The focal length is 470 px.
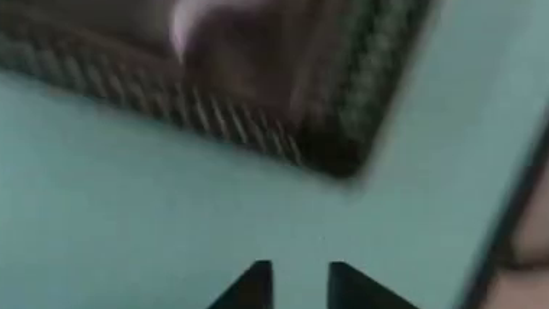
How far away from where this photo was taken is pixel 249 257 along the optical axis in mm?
204

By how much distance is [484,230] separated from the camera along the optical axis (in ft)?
0.751

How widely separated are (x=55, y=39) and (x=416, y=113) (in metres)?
0.149

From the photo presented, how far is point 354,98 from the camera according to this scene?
0.178 m

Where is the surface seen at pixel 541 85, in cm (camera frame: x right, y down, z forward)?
(12.4, -3.1, 22.4)

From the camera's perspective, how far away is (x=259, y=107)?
0.193m

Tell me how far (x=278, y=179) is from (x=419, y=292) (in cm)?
9.2

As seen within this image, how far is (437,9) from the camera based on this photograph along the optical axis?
206mm

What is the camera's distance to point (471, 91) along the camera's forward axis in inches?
8.50

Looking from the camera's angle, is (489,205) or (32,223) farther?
(489,205)

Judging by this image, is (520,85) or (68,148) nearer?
(68,148)

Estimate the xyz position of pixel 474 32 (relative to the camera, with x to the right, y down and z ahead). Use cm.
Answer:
(8.7, -5.3, 21.2)

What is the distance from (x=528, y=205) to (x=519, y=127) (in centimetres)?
4.0

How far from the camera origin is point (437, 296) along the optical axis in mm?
228

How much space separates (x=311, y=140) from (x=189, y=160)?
0.050 metres

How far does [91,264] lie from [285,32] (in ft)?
0.402

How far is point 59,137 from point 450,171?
0.169m

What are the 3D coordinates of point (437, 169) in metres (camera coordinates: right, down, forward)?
(0.074, 0.007, 0.217)

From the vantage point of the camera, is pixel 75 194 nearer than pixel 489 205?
Yes

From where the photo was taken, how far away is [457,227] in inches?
8.84

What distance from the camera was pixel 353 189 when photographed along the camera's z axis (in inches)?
8.25
